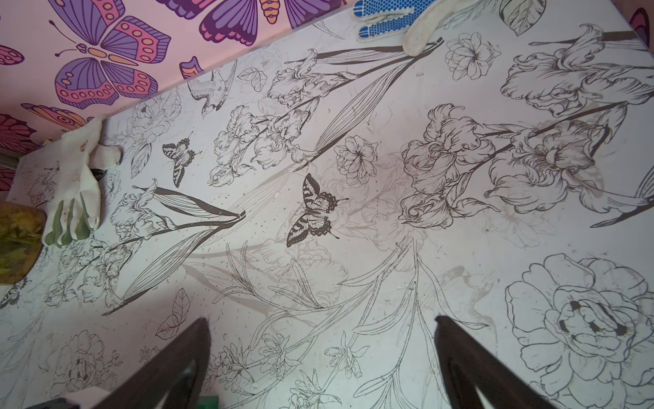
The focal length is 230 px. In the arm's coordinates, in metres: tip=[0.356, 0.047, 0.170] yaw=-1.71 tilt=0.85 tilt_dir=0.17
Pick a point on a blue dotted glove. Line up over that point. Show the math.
Blue dotted glove: pixel (389, 16)
Spot straight below the gripper: (373, 305)
Gap right in the picture ~ 0.048 m
Gap up in the picture ~ 0.354 m
Picture right, in the arm's axes = (cos(yaw), sin(yaw)) = (cos(-1.71), sin(-1.71)) = (-0.139, -0.990)
Picture up, in the arm's axes = (-sin(yaw), cos(yaw)) = (0.990, -0.139)
Move = gap right * picture right + gap up * picture up = 0.048 * (-0.139, -0.990) + 0.354 * (0.990, -0.139) = (0.344, -0.097) m
Target = tip + move = (0.356, 0.047) + (0.344, -0.097) = (0.700, -0.050) m
Length of the move = sqrt(0.344**2 + (-0.097)**2) = 0.357 m
Already lined up (within 0.02 m)? 0.357 >= 0.02, so no
